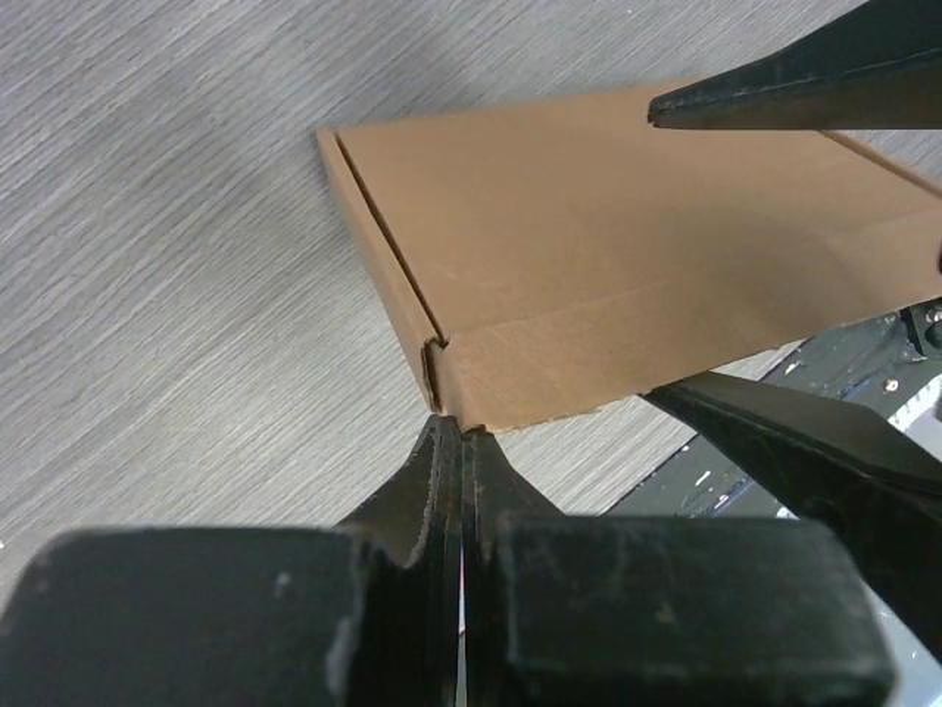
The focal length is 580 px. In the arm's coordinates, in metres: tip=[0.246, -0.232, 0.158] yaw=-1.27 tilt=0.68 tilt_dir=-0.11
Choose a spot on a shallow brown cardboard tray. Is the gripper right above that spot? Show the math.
Shallow brown cardboard tray: pixel (570, 257)
Spot straight below the gripper: (371, 320)
Gap right in the image ~ 0.043 m
Gap up in the image ~ 0.039 m
Image right, in the arm's axes = (cos(yaw), sin(yaw)) = (cos(-1.27), sin(-1.27)) = (0.296, -0.955)
Image up, in the arm's axes = (-sin(yaw), cos(yaw)) = (0.955, 0.296)
Move = gap right * image right + gap up * image up = 0.043 * (0.296, -0.955) + 0.039 * (0.955, 0.296) = (0.050, -0.030) m
Target = tip + move = (0.246, -0.232) + (0.050, -0.030) = (0.296, -0.262) m
Distance to move = sqrt(0.050**2 + (-0.030)**2) = 0.058 m
Lined up (within 0.02 m)? 0.058 >= 0.02, so no
